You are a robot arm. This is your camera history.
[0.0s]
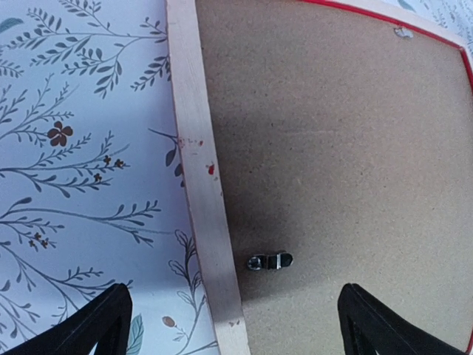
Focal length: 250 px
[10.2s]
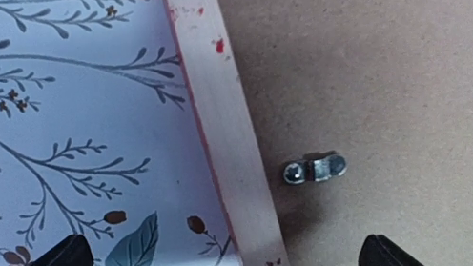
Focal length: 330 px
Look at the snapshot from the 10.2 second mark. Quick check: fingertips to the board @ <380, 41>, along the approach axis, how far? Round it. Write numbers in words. Six centimetres.
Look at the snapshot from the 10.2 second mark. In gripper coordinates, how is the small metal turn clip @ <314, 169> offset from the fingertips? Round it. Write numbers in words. Right three centimetres, up one centimetre, forward three centimetres.
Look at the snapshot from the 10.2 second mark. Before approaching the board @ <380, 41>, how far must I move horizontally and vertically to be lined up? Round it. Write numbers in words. Right seven centimetres, up five centimetres.
